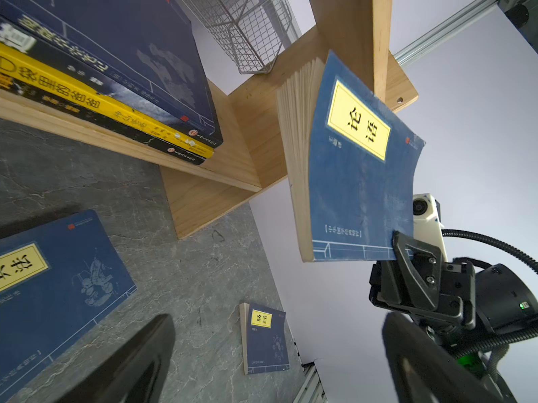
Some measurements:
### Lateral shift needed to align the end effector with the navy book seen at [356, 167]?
Right 2.8 in.

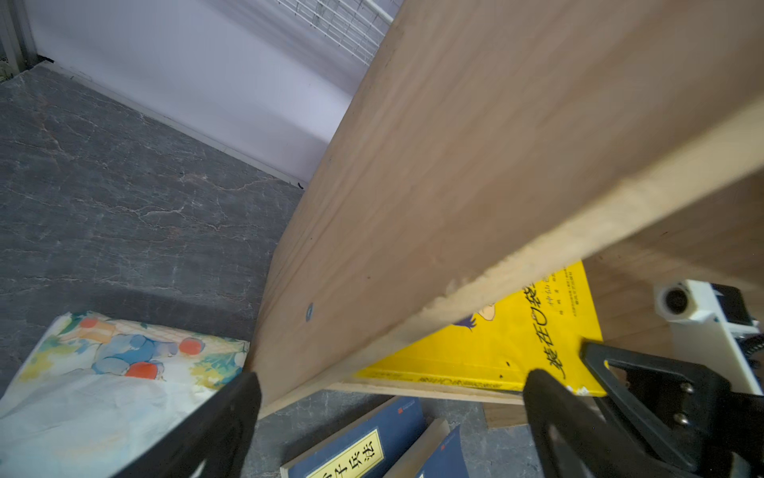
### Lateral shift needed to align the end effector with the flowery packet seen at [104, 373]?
Left 8.1 in.

